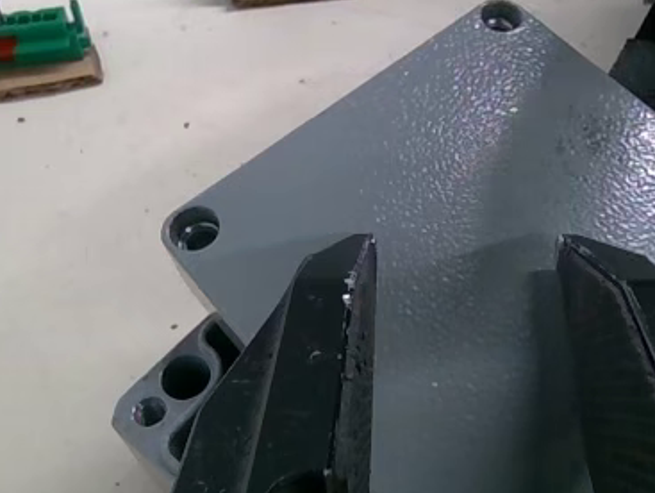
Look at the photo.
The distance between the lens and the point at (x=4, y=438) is 15.3 centimeters.
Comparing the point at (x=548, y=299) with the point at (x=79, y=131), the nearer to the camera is the point at (x=548, y=299).
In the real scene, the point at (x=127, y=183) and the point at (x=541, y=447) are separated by 13.7 centimeters, point to point.
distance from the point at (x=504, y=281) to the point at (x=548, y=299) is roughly 0.7 centimeters
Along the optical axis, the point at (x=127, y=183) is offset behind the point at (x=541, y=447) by 10.1 centimeters.
